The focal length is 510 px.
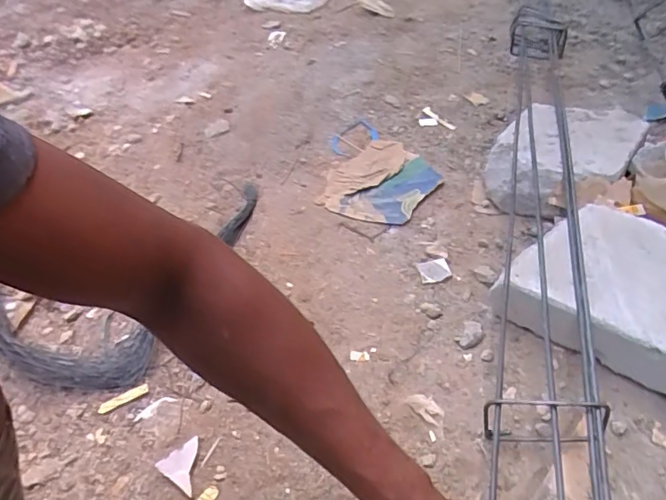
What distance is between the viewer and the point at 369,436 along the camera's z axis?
356mm

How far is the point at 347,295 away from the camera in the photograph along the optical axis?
727 mm

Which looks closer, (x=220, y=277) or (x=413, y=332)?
(x=220, y=277)

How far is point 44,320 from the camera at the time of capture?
2.448 ft

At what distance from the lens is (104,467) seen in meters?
0.586

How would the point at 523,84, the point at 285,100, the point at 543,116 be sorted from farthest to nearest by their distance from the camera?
the point at 285,100
the point at 523,84
the point at 543,116

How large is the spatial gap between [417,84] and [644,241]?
24.40 inches

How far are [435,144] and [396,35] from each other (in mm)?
441

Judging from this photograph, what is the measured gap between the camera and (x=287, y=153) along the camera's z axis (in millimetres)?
977

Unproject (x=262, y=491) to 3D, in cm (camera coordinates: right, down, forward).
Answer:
(-7.4, 25.7, 55.2)

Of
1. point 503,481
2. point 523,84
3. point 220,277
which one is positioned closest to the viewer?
point 220,277

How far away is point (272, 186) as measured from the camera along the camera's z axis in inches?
36.76

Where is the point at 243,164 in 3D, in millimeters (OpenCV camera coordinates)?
(-168, -163, 985)

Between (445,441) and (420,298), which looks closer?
(445,441)

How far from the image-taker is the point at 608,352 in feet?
1.812

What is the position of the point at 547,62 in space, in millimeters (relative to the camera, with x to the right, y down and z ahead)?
(423, -369, 984)

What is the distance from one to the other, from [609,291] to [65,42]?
150.6 centimetres

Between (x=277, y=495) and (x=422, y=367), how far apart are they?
21.9 cm

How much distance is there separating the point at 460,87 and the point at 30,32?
1275 millimetres

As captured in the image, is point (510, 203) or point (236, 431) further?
point (510, 203)

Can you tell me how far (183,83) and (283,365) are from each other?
3.526 feet

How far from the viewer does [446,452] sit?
1.800 ft

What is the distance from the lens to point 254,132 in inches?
40.02
